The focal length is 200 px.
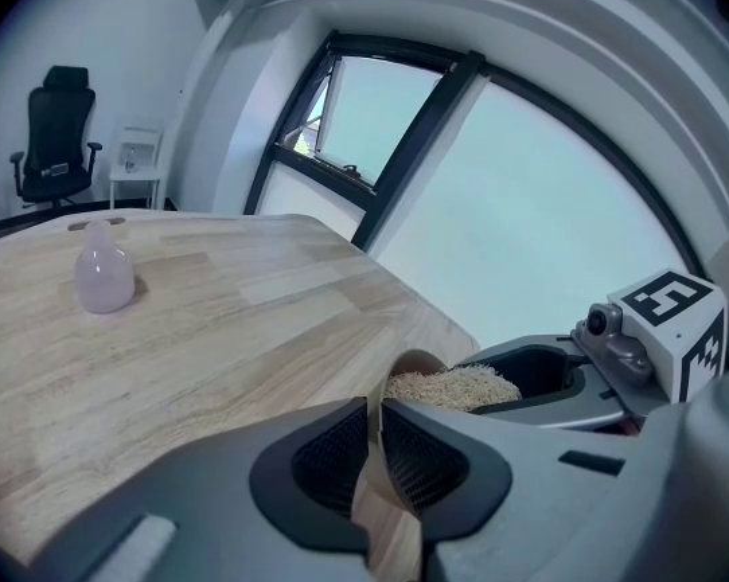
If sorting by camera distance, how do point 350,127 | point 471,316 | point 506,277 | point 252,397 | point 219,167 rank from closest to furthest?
point 252,397 < point 506,277 < point 471,316 < point 219,167 < point 350,127

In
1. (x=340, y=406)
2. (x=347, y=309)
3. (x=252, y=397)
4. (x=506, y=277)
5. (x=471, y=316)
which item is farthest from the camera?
(x=471, y=316)

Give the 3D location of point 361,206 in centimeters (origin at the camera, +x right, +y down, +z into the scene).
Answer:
(-2.0, -42.9, 98.8)

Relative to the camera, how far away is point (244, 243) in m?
0.40

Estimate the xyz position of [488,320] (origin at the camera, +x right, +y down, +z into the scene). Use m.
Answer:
(0.601, 0.140, 0.873)

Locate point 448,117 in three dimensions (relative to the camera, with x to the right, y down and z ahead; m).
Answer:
(0.374, -0.811, 0.734)

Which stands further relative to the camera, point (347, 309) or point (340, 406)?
point (347, 309)

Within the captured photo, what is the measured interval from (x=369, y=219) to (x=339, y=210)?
0.767 ft

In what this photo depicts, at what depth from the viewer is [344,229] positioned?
110.1cm

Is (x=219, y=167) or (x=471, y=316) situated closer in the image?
(x=471, y=316)

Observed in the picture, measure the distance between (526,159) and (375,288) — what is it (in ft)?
2.93

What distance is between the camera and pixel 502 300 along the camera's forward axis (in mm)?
826

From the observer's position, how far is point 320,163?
3.489 ft

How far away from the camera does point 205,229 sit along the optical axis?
0.36m

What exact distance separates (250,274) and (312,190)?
39.87 inches

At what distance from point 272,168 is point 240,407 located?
1.55 metres

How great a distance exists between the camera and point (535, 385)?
0.12 meters

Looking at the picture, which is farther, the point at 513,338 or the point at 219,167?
the point at 219,167

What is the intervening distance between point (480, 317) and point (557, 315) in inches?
14.79

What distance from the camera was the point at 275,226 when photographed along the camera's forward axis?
54.4 cm

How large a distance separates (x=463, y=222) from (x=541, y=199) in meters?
0.37

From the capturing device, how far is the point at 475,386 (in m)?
0.11

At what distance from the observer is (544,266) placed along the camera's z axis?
0.71 m
